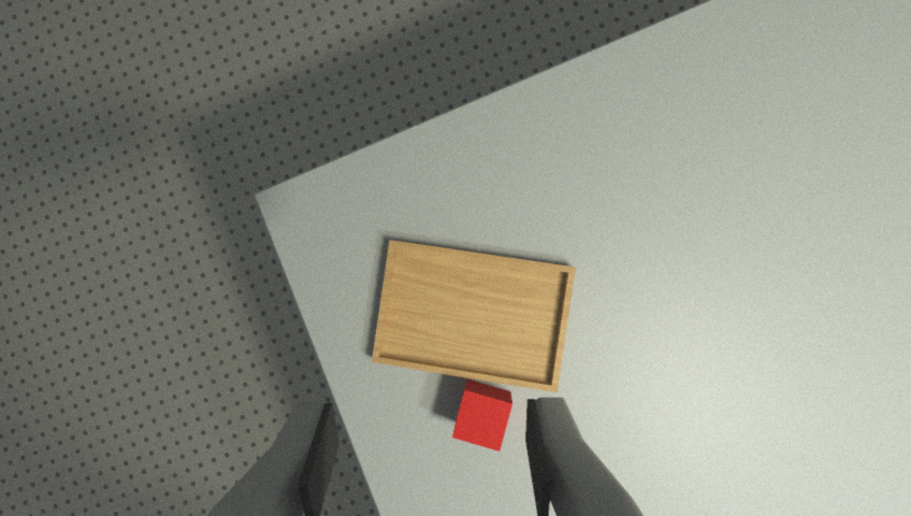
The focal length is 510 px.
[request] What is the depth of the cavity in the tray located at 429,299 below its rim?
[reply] 1.0 cm
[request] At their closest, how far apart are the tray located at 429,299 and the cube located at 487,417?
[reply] 0.4 cm
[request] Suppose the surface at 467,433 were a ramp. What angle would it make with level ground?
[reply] 0°
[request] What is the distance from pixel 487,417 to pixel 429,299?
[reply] 11.4 cm
